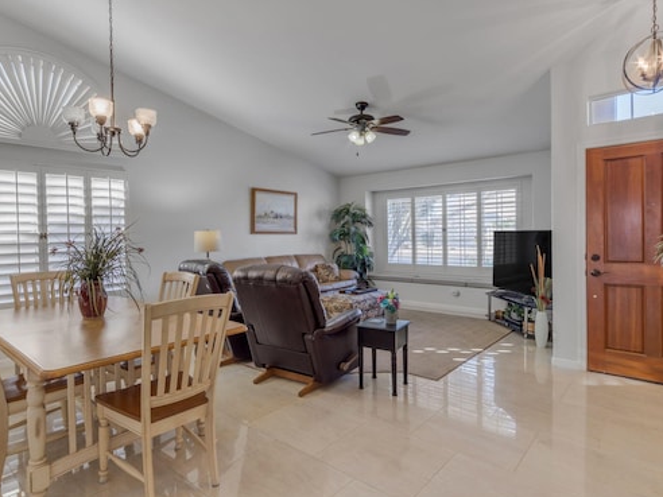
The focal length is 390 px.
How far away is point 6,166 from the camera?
3889mm

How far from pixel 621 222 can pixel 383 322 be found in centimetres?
233

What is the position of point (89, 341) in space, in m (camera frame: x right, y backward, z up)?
(-1.24, -1.92, -0.47)

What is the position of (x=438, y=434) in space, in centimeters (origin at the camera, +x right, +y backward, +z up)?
(70, -270, -124)

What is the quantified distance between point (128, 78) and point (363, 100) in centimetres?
304

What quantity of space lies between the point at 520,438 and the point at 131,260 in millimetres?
4446

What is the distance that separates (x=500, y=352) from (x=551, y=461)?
7.30 feet

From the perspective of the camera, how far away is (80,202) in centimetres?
442

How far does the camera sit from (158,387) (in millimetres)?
1842

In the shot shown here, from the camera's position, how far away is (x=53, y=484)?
2063 millimetres

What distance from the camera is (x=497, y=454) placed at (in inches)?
97.4

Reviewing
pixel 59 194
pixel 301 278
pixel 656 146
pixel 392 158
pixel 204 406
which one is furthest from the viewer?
pixel 392 158

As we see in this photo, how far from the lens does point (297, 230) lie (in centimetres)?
724

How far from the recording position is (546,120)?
5043 millimetres

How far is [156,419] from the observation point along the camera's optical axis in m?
1.86

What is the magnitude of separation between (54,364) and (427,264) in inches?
255

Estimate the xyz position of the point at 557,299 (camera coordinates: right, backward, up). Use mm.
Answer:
(2222, -4096, -505)

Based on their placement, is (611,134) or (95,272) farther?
(611,134)

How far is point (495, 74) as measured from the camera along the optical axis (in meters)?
4.10

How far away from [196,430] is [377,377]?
1717mm

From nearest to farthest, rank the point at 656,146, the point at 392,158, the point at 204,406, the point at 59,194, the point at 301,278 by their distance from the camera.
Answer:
the point at 204,406 < the point at 301,278 < the point at 656,146 < the point at 59,194 < the point at 392,158

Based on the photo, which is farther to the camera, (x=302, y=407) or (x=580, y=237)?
(x=580, y=237)

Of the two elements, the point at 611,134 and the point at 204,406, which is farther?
the point at 611,134
